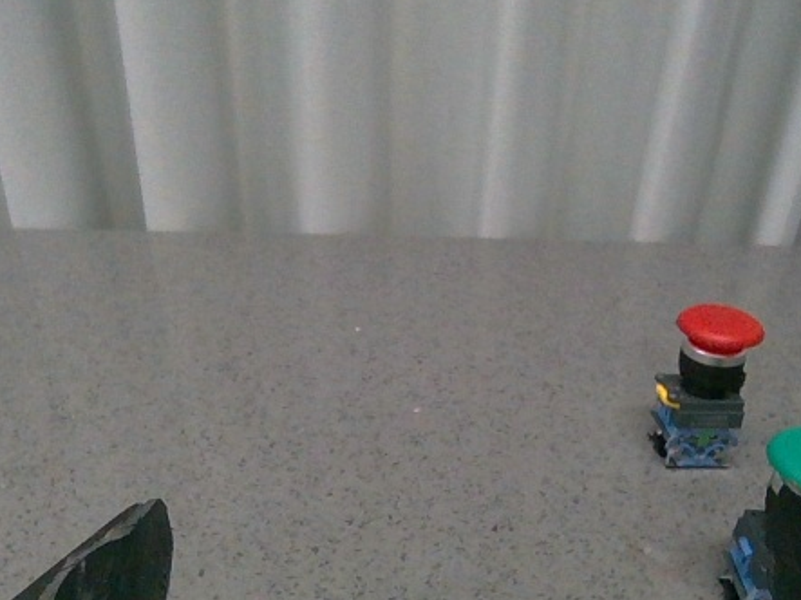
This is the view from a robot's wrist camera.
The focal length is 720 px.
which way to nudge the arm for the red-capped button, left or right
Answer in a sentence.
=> To center on the red-capped button, the arm must translate right.
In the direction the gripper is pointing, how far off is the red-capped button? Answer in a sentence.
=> To be level with the red-capped button, the gripper must still advance 21.5cm.
